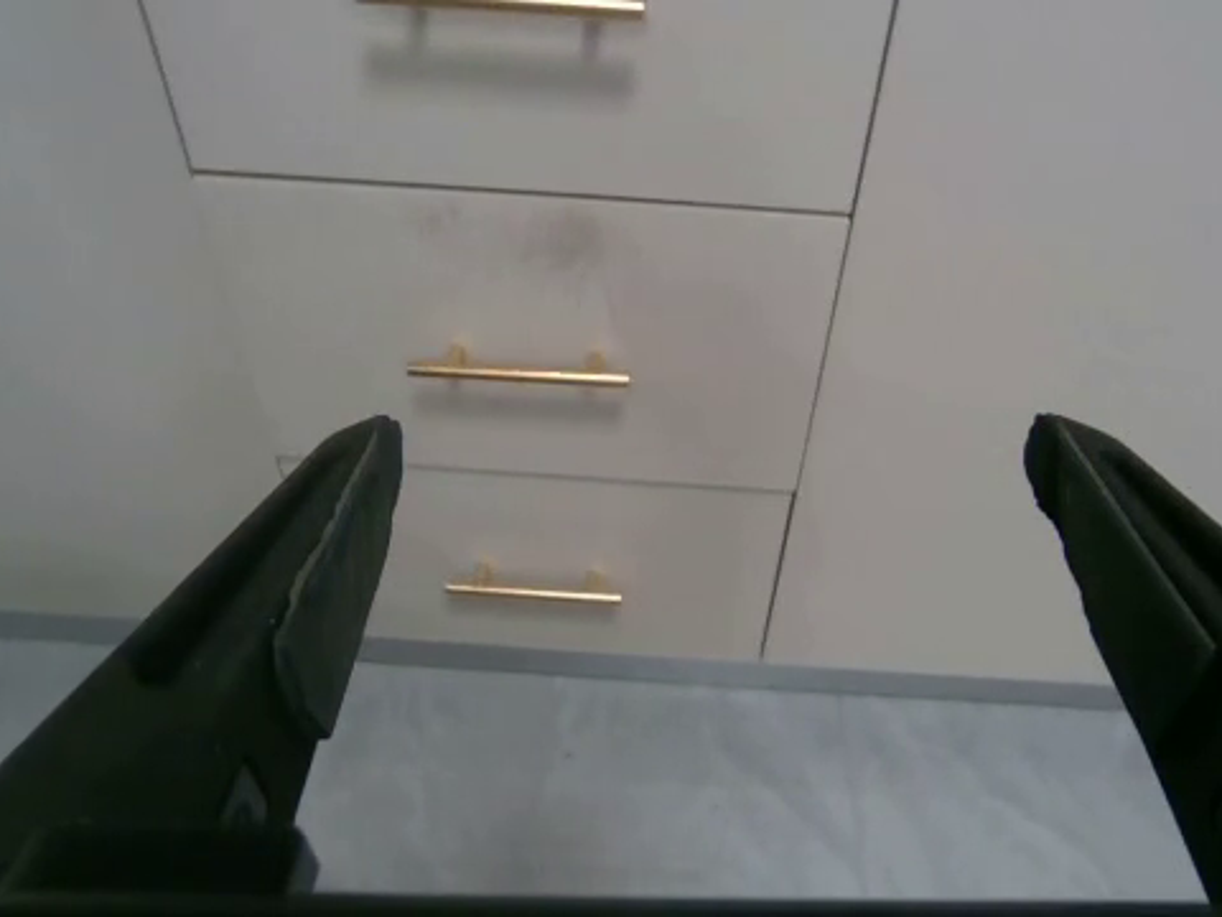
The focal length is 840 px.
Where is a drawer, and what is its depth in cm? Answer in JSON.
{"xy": [698, 105], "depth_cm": 46.7}
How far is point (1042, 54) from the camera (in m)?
0.445
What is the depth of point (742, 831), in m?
0.689
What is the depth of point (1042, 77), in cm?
45.3
